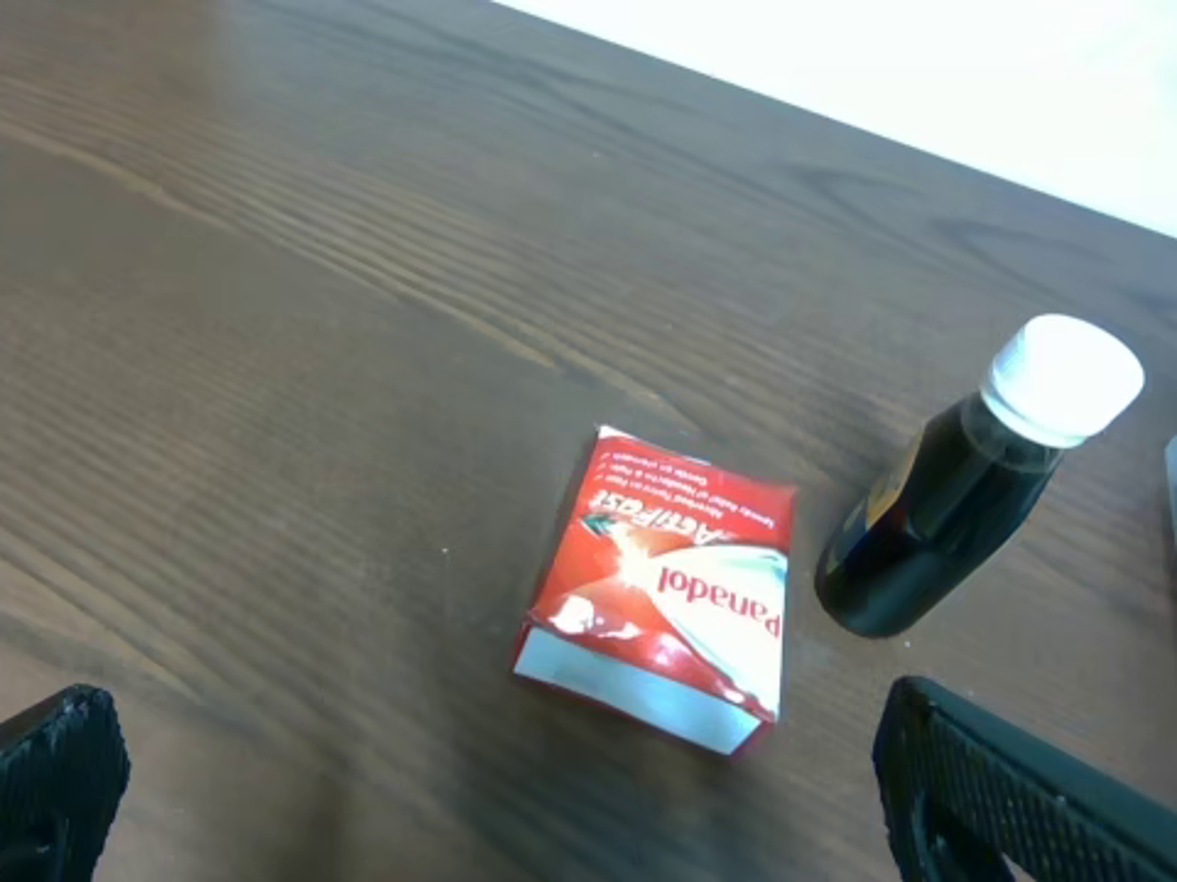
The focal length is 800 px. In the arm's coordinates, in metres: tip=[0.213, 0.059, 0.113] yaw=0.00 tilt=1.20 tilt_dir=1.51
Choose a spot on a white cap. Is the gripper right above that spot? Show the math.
White cap: pixel (1067, 378)
Spot straight below the gripper: below the picture
Offset right in the picture ≈ 0.151 m
Offset up in the picture ≈ 0.106 m
Picture right, in the arm's axes = (cos(yaw), sin(yaw)) = (cos(0.00), sin(0.00)) = (1.000, 0.000)
Picture up, in the arm's axes = (-sin(yaw), cos(yaw)) = (0.000, 1.000)
Move = offset right · picture right + offset up · picture up = 0.151 · (1.000, 0.000) + 0.106 · (0.000, 1.000) = (0.151, 0.106) m
Target = tip + move = (0.213, 0.059) + (0.151, 0.106) = (0.364, 0.165) m
Distance to move = √(0.151² + 0.106²) = 0.184 m
Lined up (within 0.02 m)? 0.184 ≥ 0.02, so no
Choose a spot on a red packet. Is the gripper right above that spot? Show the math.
Red packet: pixel (653, 628)
Spot straight below the gripper: below the picture
Offset right in the picture ≈ 0.065 m
Offset up in the picture ≈ 0.071 m
Picture right, in the arm's axes = (cos(yaw), sin(yaw)) = (cos(0.00), sin(0.00)) = (1.000, 0.000)
Picture up, in the arm's axes = (-sin(yaw), cos(yaw)) = (0.000, 1.000)
Move = offset right · picture right + offset up · picture up = 0.065 · (1.000, 0.000) + 0.071 · (0.000, 1.000) = (0.065, 0.071) m
Target = tip + move = (0.213, 0.059) + (0.065, 0.071) = (0.278, 0.130) m
Distance to move = √(0.065² + 0.071²) = 0.096 m
Lined up (within 0.02 m)? 0.096 ≥ 0.02, so no
